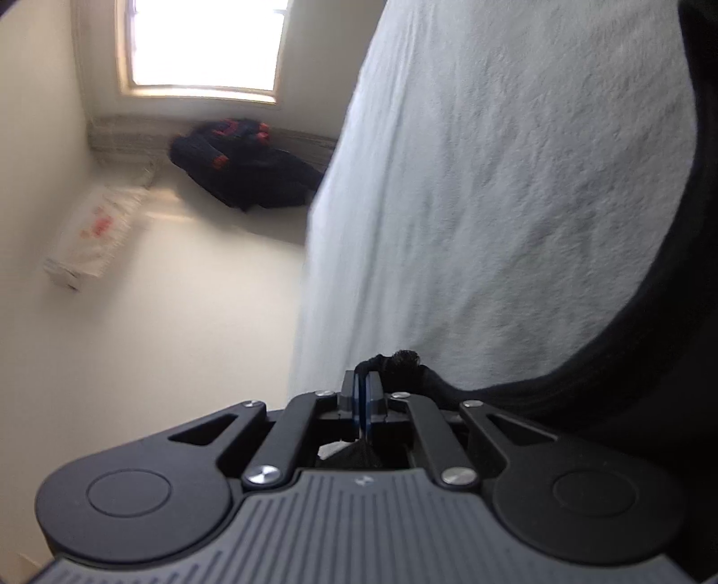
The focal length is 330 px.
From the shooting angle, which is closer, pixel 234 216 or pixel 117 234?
pixel 117 234

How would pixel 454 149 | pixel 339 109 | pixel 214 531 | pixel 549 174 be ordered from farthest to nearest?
pixel 339 109
pixel 454 149
pixel 549 174
pixel 214 531

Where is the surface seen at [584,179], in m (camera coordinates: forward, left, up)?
(0.106, -0.090, 0.048)

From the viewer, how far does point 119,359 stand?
1.54 meters

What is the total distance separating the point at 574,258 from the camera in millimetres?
112

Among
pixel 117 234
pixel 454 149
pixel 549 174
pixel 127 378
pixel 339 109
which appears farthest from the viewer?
pixel 339 109

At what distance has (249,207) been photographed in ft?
7.28

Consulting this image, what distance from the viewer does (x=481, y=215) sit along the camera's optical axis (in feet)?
0.61

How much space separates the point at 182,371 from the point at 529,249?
1.88 meters

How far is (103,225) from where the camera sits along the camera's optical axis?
5.721 feet

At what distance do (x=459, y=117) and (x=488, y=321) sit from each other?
0.548 ft

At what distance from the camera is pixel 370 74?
773 mm

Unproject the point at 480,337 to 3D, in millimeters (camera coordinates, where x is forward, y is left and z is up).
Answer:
(172, -64, -21)

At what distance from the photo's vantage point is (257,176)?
2065 millimetres

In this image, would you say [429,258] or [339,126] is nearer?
[429,258]

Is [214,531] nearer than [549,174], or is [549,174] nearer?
[214,531]

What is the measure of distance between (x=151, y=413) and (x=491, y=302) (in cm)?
185.9

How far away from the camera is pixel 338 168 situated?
108.9 cm

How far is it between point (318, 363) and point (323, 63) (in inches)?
76.51

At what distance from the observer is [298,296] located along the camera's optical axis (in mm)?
2079

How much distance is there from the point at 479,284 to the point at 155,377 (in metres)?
1.89

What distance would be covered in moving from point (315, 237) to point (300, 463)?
1400 millimetres

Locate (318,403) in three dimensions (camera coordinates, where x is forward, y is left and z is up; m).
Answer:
(0.099, 0.013, -0.032)
